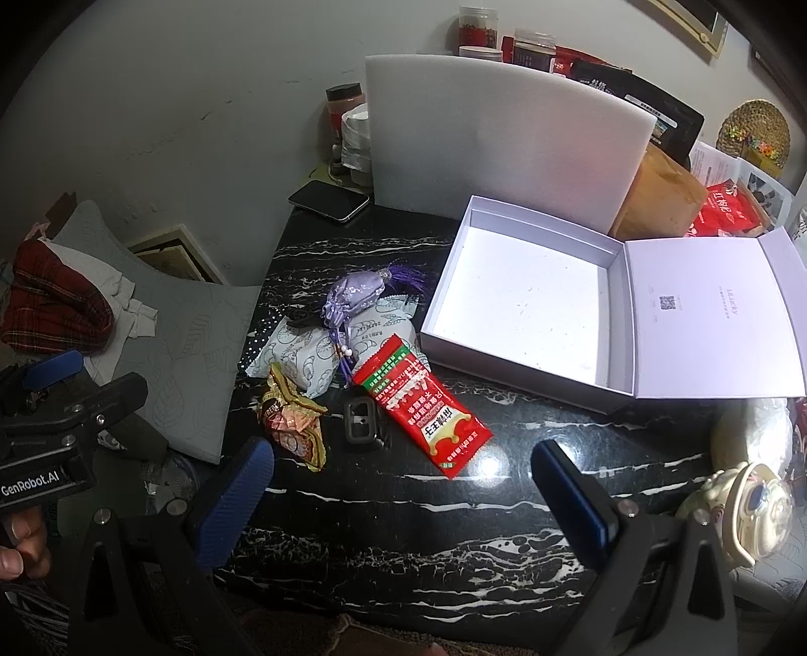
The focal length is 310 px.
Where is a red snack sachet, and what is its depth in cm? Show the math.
Position in the image: (421, 420)
Endpoints: (402, 426), (442, 386)
Size in the image = √((442 − 402)² + (426 − 386)²) = 57 px
Real size ≈ 5.9 cm
Depth = focal length × real size ÷ size in the image = 310 × 5.9 ÷ 57 = 32.1 cm
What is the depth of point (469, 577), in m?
0.25
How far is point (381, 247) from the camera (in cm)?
45.5
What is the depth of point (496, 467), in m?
0.31
